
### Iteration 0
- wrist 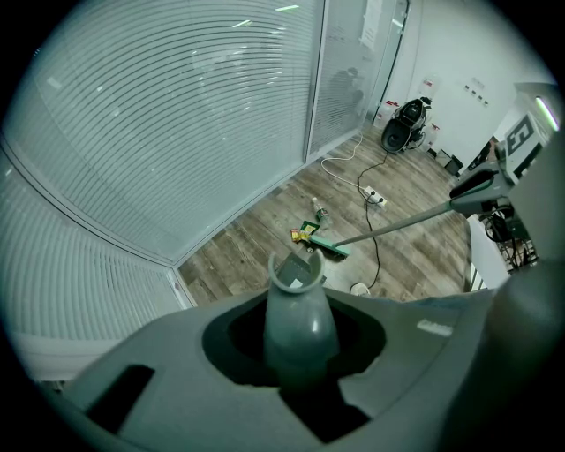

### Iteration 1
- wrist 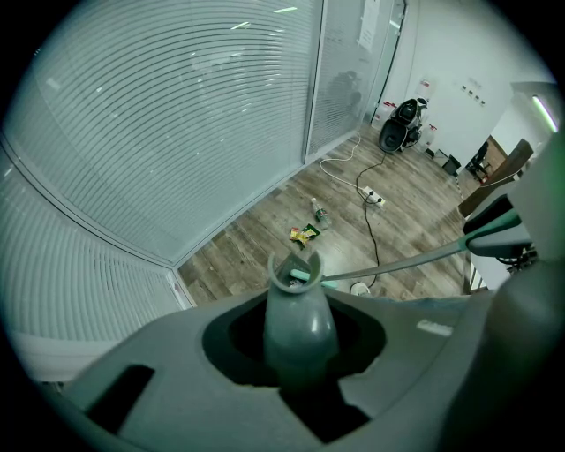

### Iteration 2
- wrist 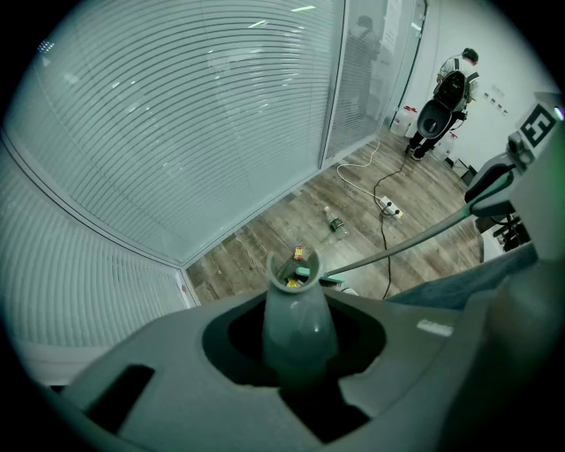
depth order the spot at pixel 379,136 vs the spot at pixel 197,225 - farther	the spot at pixel 379,136
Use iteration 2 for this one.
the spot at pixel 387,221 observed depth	81.7 centimeters
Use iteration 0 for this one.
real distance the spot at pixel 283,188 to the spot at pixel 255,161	31.4 centimeters
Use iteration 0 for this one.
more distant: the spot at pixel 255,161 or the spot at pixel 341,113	the spot at pixel 341,113
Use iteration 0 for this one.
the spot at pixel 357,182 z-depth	102.3 centimeters
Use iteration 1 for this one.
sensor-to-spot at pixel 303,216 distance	86.0 centimeters
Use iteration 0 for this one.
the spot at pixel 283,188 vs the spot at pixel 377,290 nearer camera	the spot at pixel 377,290
